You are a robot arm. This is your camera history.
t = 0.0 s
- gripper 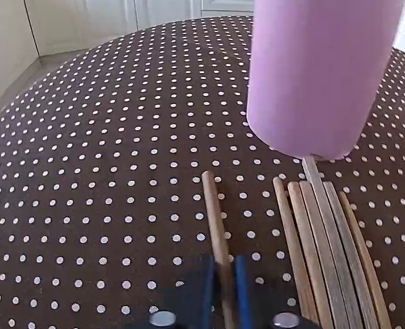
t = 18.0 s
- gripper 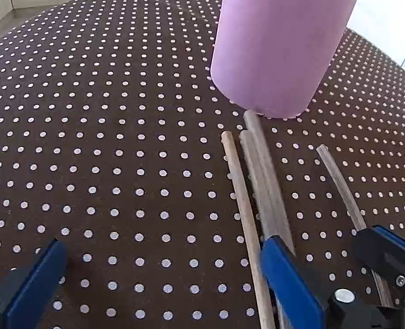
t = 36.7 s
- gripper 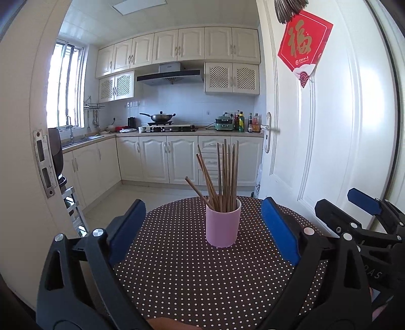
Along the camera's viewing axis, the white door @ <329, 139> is 40.5cm out.
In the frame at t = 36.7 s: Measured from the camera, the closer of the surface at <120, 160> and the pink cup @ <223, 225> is the pink cup @ <223, 225>.
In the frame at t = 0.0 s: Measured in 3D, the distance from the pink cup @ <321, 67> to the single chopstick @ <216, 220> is 8.8cm.
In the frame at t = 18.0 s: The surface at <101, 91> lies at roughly 17.0cm from the camera.
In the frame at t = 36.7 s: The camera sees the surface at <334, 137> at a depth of 37.8cm.
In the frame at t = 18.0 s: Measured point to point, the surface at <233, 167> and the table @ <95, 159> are 7.5cm apart.
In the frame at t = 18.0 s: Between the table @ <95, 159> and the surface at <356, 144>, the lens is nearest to the table @ <95, 159>.
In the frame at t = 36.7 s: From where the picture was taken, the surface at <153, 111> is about 229.6cm away.
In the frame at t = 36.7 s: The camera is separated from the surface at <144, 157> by 197.8cm.
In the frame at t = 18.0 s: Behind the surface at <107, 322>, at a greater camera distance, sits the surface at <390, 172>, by 8.0cm.
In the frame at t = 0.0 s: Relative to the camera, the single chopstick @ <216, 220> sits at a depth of 14.0cm.
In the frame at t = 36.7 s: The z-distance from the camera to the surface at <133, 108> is 230.4cm.
